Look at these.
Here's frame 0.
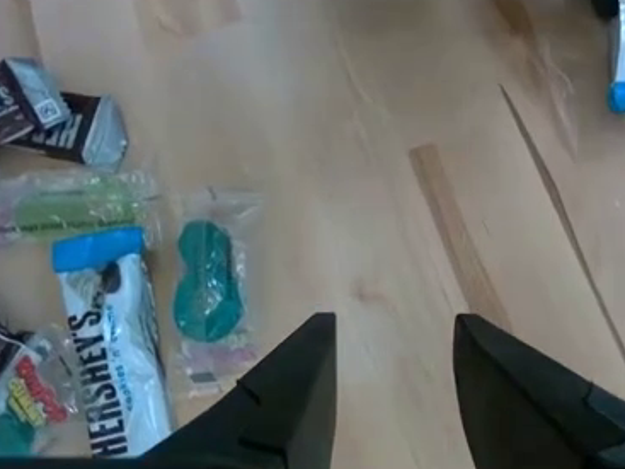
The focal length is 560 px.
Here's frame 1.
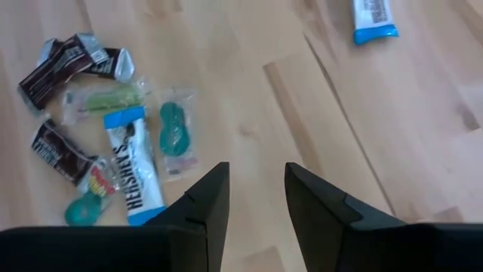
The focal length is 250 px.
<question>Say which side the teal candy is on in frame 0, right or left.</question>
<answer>left</answer>
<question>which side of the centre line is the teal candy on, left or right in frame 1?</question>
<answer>left</answer>
